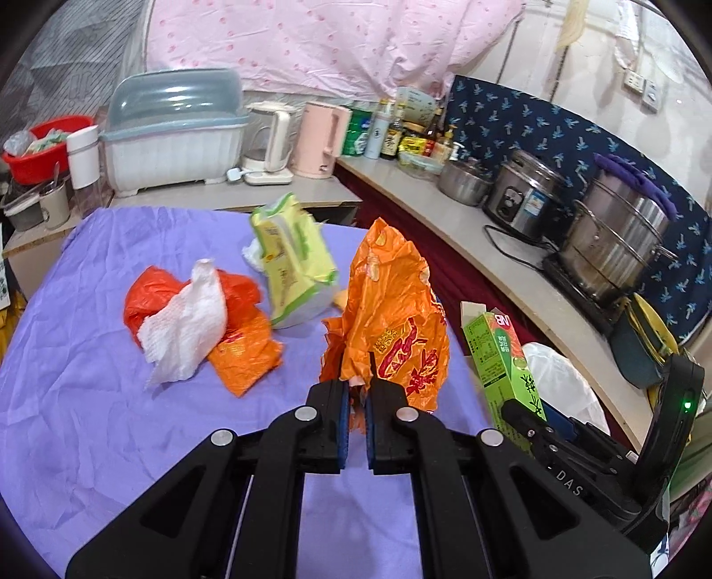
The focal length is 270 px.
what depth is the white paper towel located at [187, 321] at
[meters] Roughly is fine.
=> 0.22m
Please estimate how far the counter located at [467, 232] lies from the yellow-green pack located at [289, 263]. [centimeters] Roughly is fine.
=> 53cm
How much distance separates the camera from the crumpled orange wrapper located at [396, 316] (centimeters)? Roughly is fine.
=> 13cm
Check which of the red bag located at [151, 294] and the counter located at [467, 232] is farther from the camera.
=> the counter
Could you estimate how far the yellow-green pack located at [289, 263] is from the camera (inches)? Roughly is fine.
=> 11in
